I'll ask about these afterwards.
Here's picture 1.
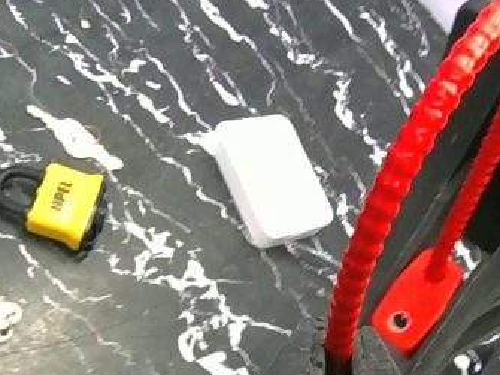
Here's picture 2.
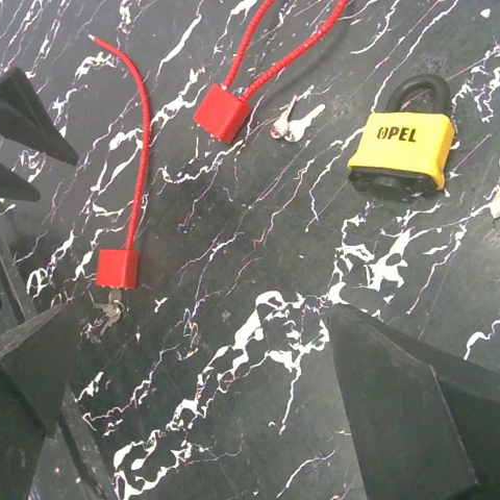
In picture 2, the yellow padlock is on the right.
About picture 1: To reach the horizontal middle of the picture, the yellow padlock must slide right.
